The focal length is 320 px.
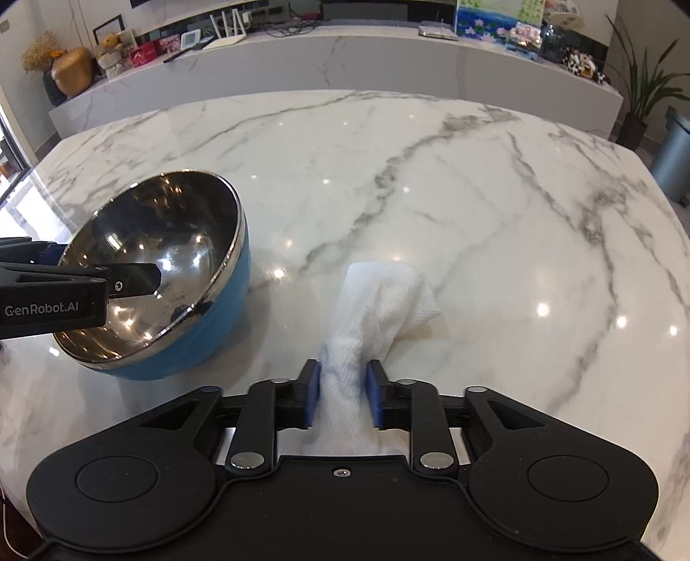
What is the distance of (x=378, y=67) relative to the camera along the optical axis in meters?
1.058

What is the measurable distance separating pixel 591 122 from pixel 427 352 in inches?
58.93

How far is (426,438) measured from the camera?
64mm

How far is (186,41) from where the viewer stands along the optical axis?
45.58 inches

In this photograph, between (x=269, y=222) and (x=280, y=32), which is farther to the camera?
(x=280, y=32)

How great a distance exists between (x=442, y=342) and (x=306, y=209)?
0.473ft

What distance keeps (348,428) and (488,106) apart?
431 mm

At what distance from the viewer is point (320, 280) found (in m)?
0.210

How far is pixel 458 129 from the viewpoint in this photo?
0.313 metres

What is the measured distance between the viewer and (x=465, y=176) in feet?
0.868

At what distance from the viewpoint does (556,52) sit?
0.846m

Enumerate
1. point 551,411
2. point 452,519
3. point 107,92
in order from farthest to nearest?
point 107,92, point 551,411, point 452,519

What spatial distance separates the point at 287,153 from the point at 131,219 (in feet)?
0.558

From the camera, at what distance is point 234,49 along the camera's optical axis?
1046 millimetres

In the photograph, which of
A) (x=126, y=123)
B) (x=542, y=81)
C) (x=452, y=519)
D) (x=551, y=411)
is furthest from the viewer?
(x=542, y=81)

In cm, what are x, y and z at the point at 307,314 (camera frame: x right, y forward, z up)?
(-2.2, 19.6, -1.5)

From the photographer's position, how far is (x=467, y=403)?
0.277 ft

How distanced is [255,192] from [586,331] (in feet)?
0.927

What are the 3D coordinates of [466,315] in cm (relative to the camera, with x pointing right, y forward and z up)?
(7.6, 18.9, -1.6)

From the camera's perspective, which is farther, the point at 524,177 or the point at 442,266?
the point at 524,177

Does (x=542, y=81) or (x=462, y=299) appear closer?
(x=462, y=299)

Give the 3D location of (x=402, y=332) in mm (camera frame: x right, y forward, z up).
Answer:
(32, 172, -23)

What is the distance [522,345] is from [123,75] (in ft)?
6.694
